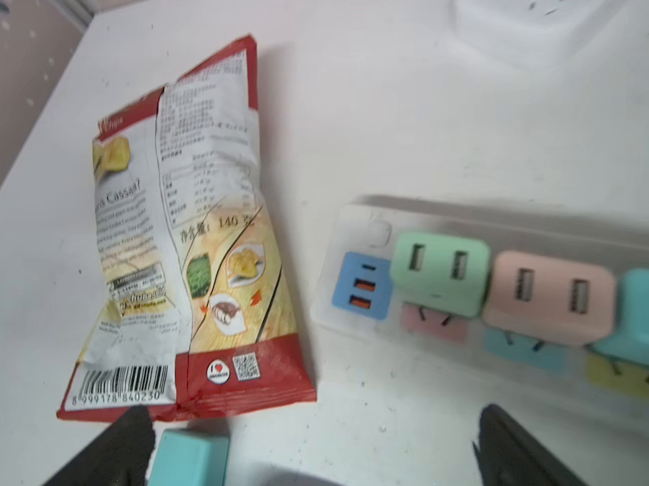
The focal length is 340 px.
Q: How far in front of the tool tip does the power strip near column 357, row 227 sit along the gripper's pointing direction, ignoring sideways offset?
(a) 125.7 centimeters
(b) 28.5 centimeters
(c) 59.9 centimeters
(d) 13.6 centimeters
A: d
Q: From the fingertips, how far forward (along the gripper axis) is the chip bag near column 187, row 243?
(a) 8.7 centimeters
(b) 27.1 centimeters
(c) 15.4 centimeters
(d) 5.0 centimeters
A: c
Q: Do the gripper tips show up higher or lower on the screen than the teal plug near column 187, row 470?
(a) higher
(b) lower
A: a
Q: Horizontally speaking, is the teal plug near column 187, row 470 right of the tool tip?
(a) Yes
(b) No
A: b
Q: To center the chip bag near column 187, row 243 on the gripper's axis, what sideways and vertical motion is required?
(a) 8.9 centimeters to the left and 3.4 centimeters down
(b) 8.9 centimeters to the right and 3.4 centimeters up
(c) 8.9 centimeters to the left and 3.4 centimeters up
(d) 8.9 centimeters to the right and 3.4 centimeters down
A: a
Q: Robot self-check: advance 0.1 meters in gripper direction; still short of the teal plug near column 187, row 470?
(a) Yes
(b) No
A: b
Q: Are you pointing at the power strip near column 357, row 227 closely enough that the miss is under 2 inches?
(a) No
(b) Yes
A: b
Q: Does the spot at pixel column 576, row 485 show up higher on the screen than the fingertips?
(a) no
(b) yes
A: a
